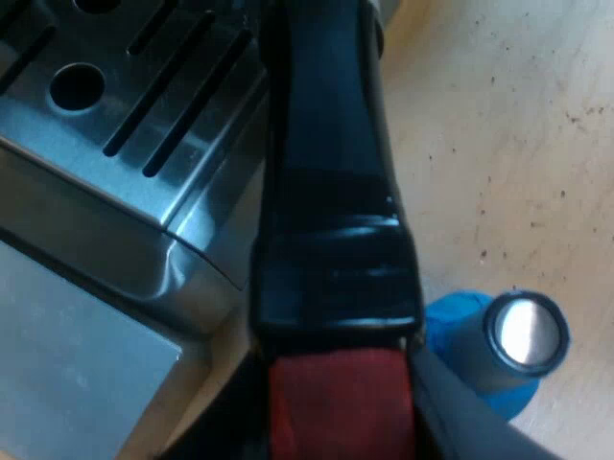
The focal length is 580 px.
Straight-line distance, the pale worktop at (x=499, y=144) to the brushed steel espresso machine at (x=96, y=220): seventeen centimetres.
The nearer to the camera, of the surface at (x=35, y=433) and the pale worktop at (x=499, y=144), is the surface at (x=35, y=433).
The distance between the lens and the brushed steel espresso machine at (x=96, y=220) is nineteen centimetres.
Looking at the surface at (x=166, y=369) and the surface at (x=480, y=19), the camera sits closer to the surface at (x=166, y=369).
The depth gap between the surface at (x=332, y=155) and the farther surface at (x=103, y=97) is eleven centimetres.
